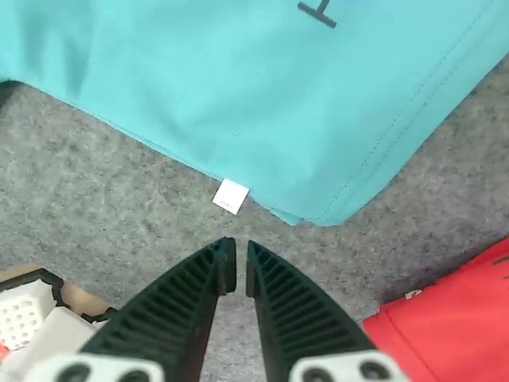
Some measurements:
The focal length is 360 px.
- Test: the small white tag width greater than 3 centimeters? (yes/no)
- No.
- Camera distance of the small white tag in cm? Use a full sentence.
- From the look of it, the small white tag is 20.2 centimeters from the camera.
